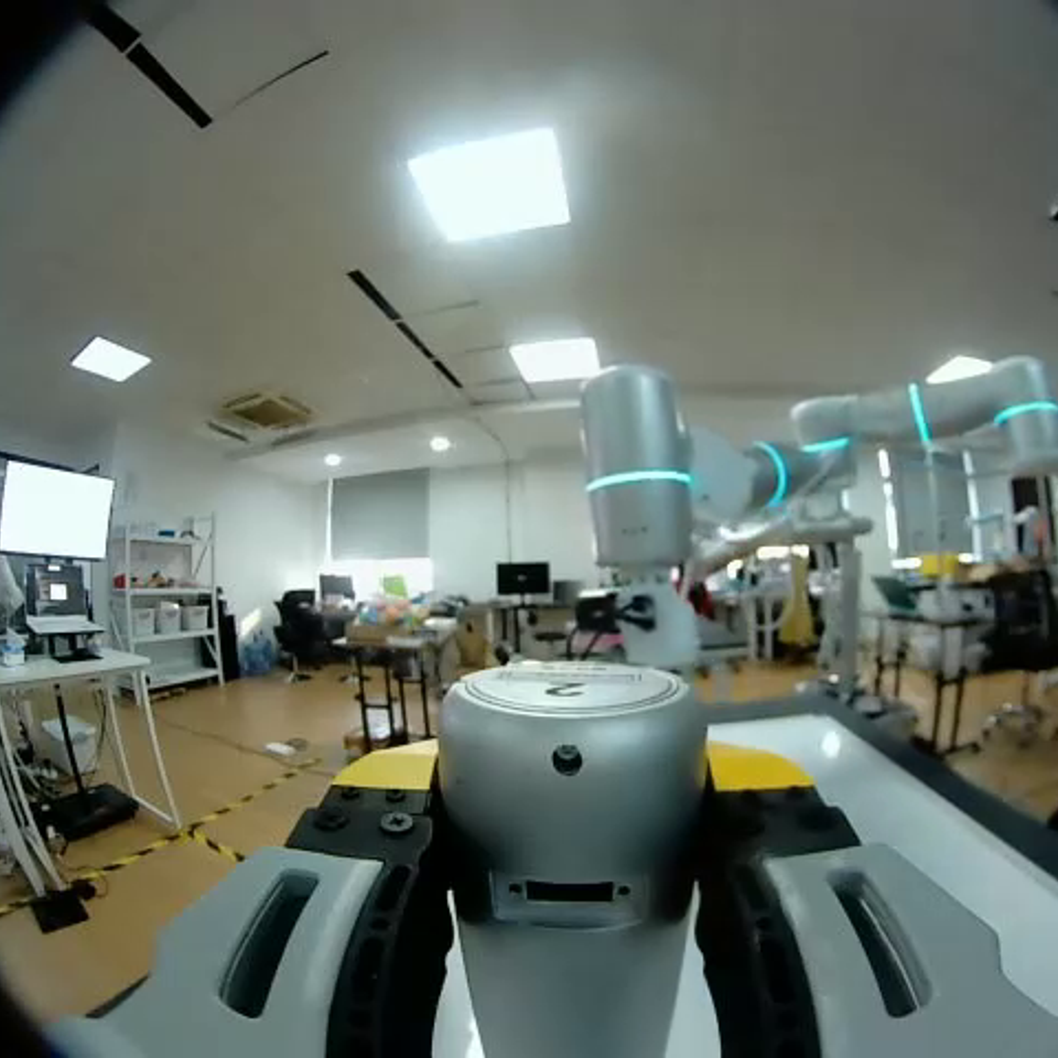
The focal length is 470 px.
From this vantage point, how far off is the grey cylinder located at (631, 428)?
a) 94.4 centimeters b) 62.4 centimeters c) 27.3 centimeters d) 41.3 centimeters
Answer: d
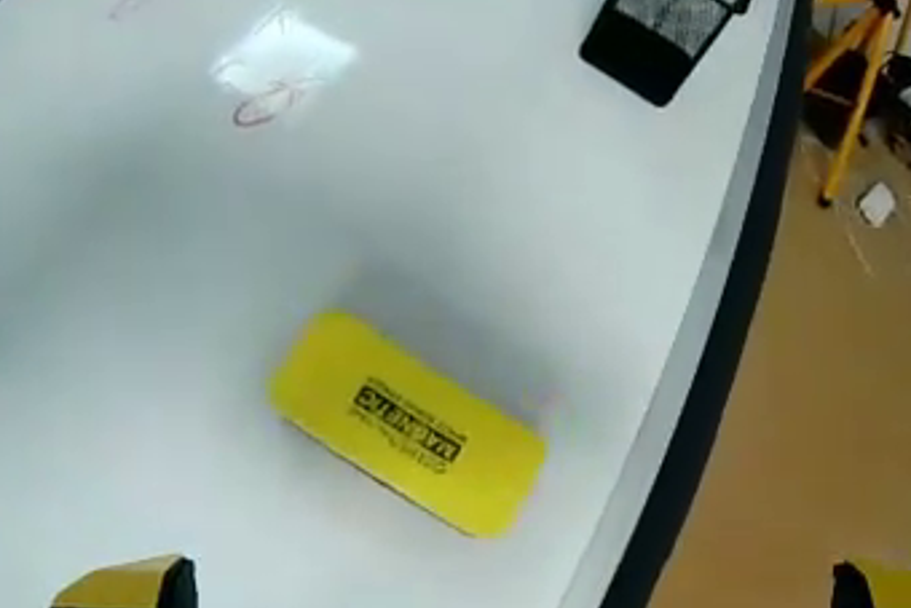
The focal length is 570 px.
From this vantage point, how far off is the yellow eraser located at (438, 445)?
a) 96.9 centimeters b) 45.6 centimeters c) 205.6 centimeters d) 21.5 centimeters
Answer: d
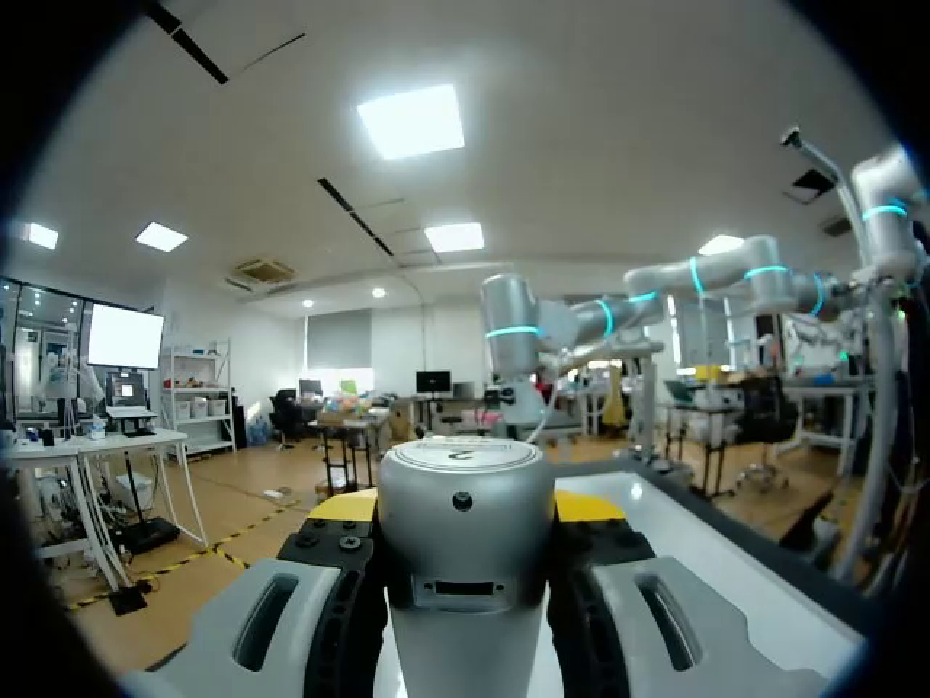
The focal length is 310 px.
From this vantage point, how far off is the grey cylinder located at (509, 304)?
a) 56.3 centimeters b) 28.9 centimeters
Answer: a
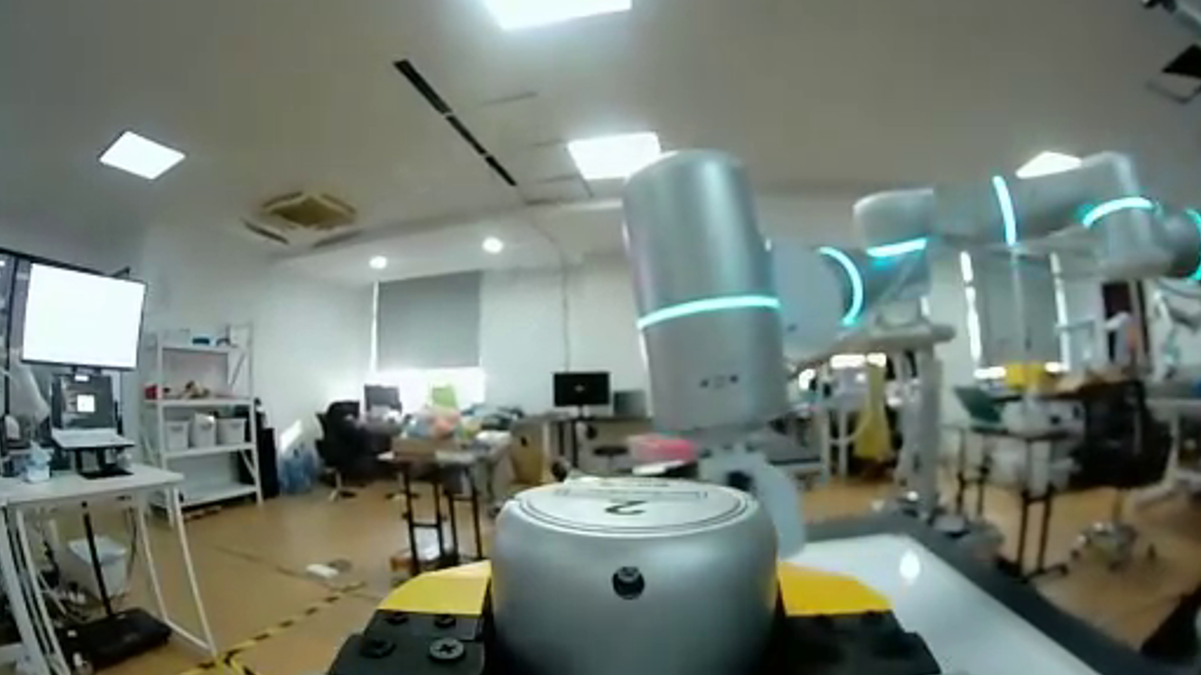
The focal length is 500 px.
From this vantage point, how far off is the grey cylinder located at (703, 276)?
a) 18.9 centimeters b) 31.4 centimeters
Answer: b
